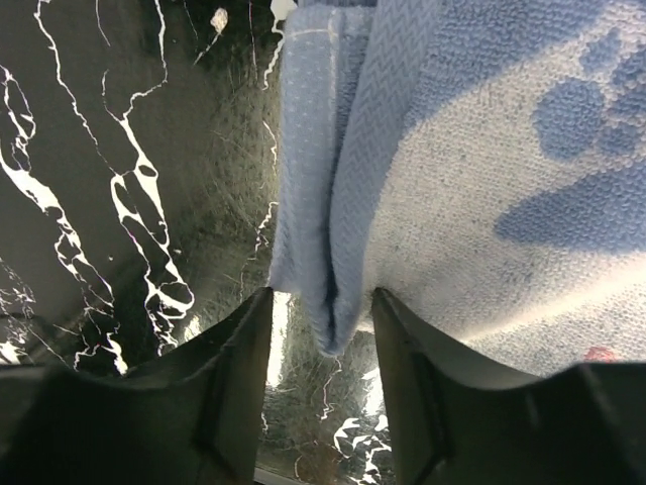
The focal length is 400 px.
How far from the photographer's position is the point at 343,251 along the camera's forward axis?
0.414 ft

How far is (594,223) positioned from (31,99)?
0.654 feet

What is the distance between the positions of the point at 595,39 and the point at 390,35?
0.05 metres

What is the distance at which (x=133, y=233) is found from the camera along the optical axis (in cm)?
17.7

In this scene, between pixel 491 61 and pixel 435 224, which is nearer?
pixel 491 61

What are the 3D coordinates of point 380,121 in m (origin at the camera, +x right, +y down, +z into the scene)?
(0.014, -0.033, 0.105)

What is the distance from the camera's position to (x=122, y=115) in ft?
0.48

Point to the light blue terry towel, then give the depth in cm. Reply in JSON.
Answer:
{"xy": [485, 152], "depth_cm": 10.5}

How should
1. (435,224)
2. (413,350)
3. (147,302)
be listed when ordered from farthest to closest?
(147,302) > (435,224) > (413,350)

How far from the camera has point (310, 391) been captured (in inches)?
8.11

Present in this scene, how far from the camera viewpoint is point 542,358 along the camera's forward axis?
139 mm

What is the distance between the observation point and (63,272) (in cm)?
20.3

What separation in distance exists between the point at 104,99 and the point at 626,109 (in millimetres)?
163

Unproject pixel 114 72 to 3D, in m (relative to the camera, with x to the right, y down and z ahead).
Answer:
(-0.075, -0.061, 0.138)

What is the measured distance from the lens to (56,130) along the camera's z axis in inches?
6.18

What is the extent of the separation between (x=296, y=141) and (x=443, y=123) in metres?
0.04

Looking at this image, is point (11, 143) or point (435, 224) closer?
point (435, 224)

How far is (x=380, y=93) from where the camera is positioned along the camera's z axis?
0.331 ft
